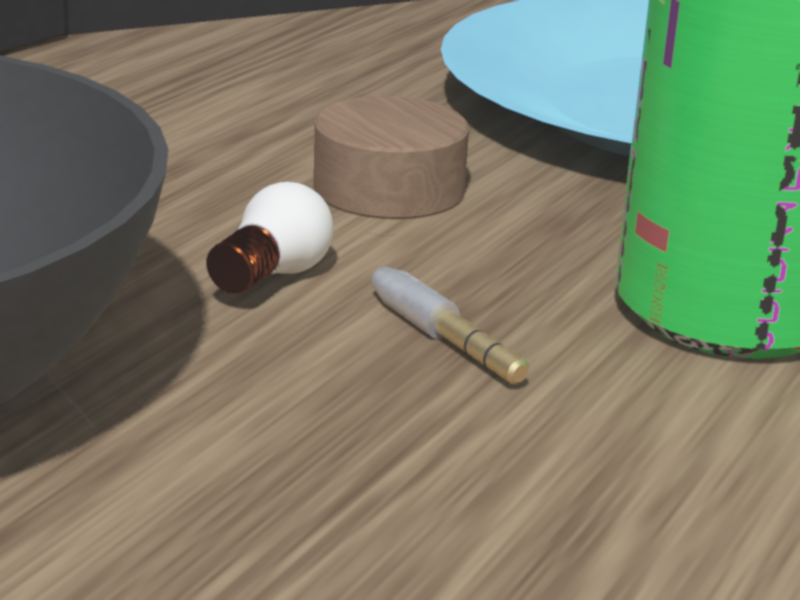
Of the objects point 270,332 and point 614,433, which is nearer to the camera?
point 614,433

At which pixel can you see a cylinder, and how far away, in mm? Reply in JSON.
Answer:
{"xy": [390, 156], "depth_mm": 430}

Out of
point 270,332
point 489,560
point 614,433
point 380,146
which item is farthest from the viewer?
point 380,146

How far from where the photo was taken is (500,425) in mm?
341

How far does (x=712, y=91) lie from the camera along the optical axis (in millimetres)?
344

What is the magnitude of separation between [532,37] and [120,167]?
0.242 metres

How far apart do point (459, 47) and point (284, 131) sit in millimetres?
73

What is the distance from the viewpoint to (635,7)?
1.938ft

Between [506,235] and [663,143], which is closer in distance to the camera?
[663,143]

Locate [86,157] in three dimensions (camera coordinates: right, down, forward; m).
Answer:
(-0.075, -0.034, 0.370)

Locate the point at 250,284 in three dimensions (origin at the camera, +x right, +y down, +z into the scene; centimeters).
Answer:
(-3.7, -0.4, 37.7)

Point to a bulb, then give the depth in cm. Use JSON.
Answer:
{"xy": [272, 238], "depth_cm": 38.5}

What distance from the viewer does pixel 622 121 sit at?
0.508m

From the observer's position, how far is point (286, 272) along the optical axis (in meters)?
0.399

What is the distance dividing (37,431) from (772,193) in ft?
0.561

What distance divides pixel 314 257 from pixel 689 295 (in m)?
0.096

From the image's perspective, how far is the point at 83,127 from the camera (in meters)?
0.371

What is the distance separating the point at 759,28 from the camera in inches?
13.11

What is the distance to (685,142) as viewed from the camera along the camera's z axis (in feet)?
1.157
